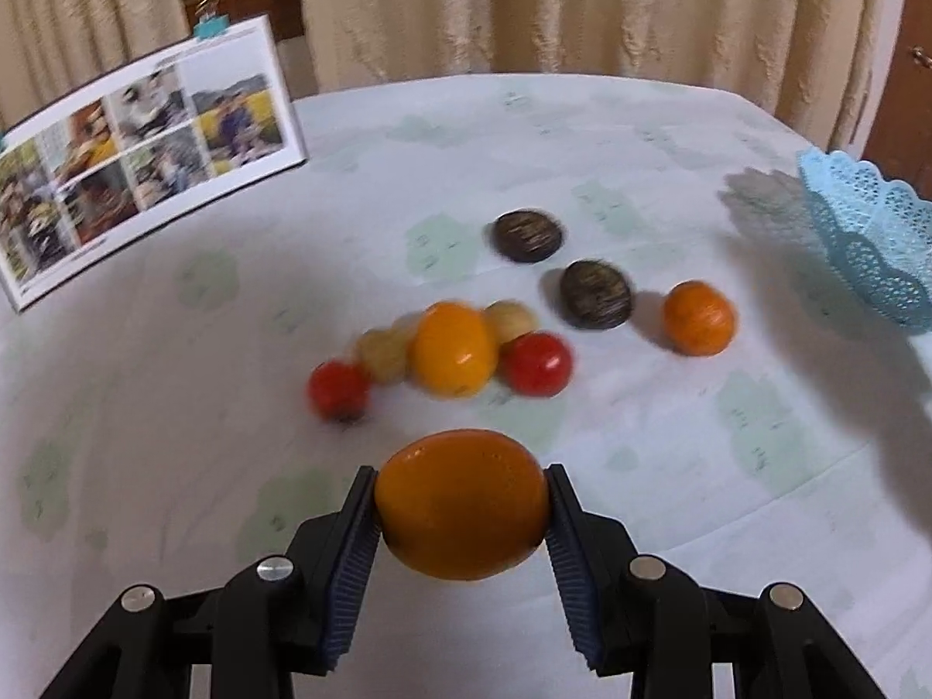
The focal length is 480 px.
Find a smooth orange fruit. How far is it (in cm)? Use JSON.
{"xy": [464, 496], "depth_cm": 9.8}
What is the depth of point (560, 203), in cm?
31.9
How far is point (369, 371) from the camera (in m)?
0.207
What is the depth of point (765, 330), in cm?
23.7
